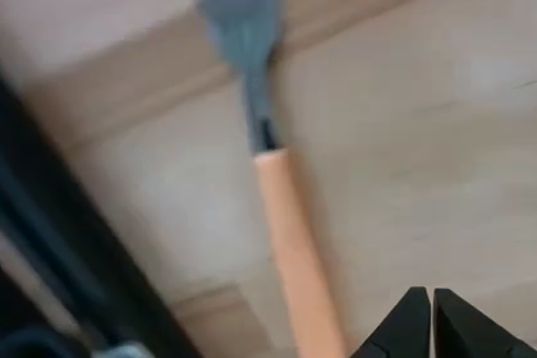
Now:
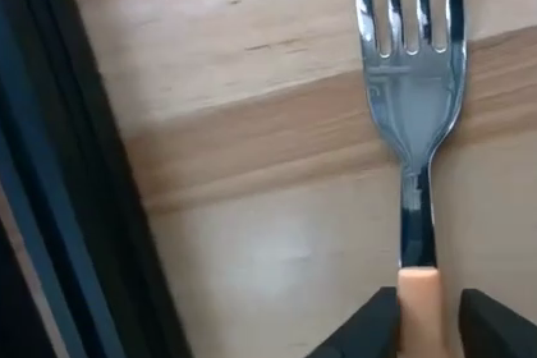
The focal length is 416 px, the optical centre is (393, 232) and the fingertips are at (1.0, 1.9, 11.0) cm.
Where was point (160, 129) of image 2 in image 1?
[53, 81]
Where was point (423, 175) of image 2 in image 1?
[262, 82]
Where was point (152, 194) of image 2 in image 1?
[65, 138]
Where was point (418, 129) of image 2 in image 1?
[253, 47]
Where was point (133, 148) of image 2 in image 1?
[37, 103]
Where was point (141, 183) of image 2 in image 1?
[53, 130]
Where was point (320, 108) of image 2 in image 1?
[176, 42]
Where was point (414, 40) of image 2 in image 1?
out of view
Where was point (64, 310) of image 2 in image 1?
[30, 250]
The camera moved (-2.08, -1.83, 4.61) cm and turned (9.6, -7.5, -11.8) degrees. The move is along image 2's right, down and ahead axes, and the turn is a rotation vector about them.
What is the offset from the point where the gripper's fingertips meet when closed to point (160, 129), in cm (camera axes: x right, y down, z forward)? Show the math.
Match in image 1: (53, 81)
Lens distortion: small, but there's too little parallax to triangulate reliably
Depth ≈ 10.9 cm
Right of the camera = (x - centre x) × depth / focal length = (160 - 393) × 10.9 / 416 = -6.1 cm
Down from the camera = (y - centre y) × depth / focal length = (129 - 232) × 10.9 / 416 = -2.7 cm
Offset = (right, down, depth) - fingertips = (-6.1, -2.7, 10.9) - (1.0, 1.9, 11.0) = (-7.1, -4.6, -0.1) cm
Is that point where the fingertips would close? no
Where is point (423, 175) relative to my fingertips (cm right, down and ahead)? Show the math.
Match in image 1: (262, 82)
Lens distortion: small
Without the rotation = (262, 82) rotated by (-9.6, 7.5, 11.8) degrees = (348, 143)
Shift in x = 348 - 423 = -75 px
Pixels from centre = 348 - 393 = -45 px
Depth = (focal length × move right - pixels from centre × move ahead) / shift = (416 × (-2.08) - (-45) × 4.61) / (-75) = (-865.28 - (-207.45)) / (-75) = -657.83 / (-75) = 8.8 cm
Right of the camera = (x - centre x) × depth / focal length = (423 - 393) × 8.8 / 416 = 0.6 cm
Down from the camera = (y - centre y) × depth / focal length = (175 - 232) × 8.8 / 416 = -1.2 cm
Offset = (right, down, depth) - fingertips = (0.6, -1.2, 8.8) - (1.0, 1.9, 11.0) = (-0.4, -3.1, -2.2) cm
Is that point where the fingertips would close? no
